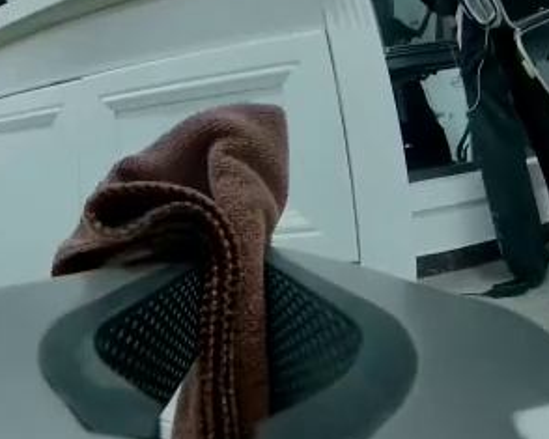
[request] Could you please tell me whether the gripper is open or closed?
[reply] Closed, on a cloth.
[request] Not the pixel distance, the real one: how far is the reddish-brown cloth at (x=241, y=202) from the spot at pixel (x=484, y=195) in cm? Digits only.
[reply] 136.8
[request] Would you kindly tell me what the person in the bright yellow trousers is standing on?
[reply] The trousers are dark, not yellow; they're standing on a pale floor.
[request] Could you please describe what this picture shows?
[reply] A gripper is holding up a brown cloth in front of white panelled cabinet doors, with a person in dark trousers standing at the right.
